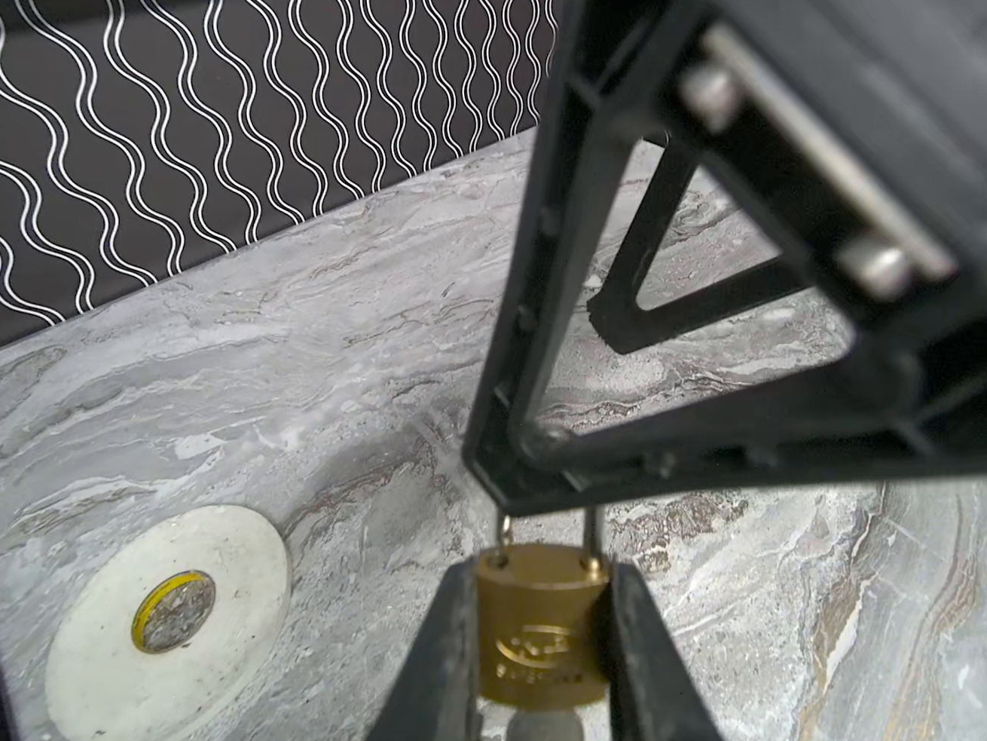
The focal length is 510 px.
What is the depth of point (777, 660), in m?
0.276
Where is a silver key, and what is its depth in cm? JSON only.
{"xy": [544, 735], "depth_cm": 6.2}
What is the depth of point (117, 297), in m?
0.528
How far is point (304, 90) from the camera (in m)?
0.577
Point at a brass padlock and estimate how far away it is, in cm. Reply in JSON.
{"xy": [539, 581], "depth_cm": 8.6}
